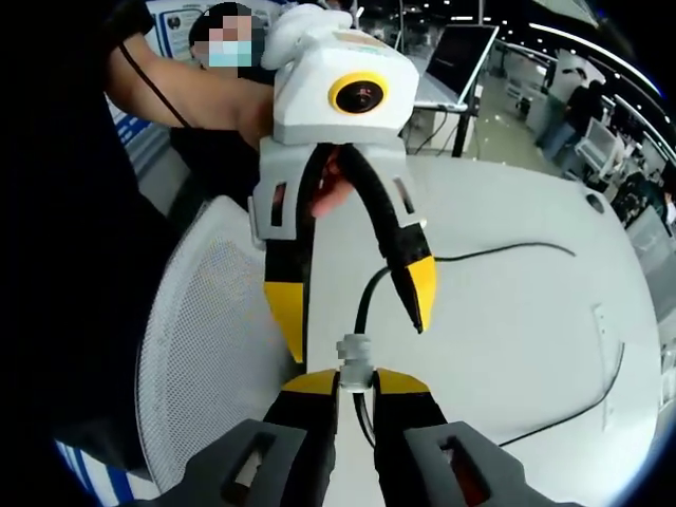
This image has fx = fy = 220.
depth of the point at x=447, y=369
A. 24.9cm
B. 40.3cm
A.
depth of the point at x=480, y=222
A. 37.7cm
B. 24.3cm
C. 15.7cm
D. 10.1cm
A.
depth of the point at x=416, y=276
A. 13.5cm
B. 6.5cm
A.
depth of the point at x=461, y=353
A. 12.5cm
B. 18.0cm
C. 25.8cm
C.
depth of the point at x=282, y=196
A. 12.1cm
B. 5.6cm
A.
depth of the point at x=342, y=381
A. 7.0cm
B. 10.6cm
B.
